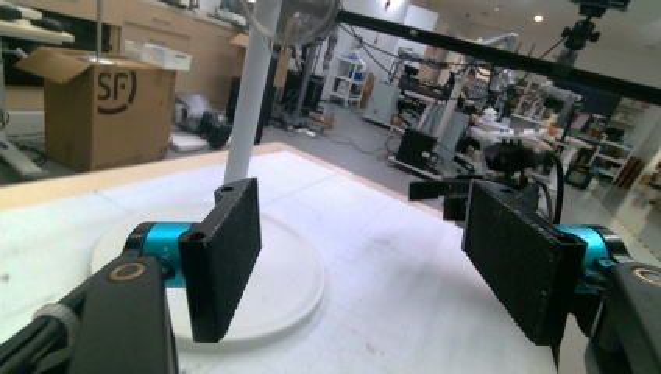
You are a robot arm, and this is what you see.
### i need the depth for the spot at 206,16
289.9 cm

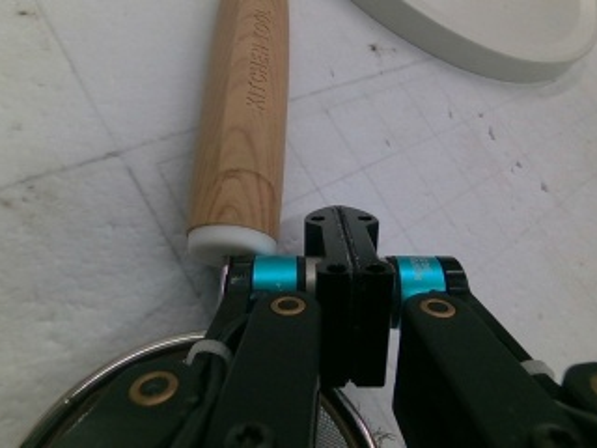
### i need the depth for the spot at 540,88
19.5 cm

